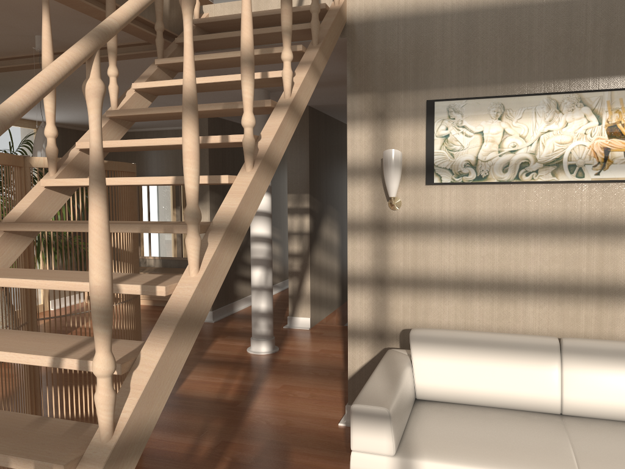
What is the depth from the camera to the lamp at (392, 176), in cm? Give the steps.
Opposite edges: (392, 148), (392, 210)
True size across the view ≈ 36.0 cm
Size in pixels = 210 - 148 = 62 px
Focal length ≈ 540 px
Depth = focal length × true size / size in pixels = 540 × 36.0 / 62 = 313.5 cm
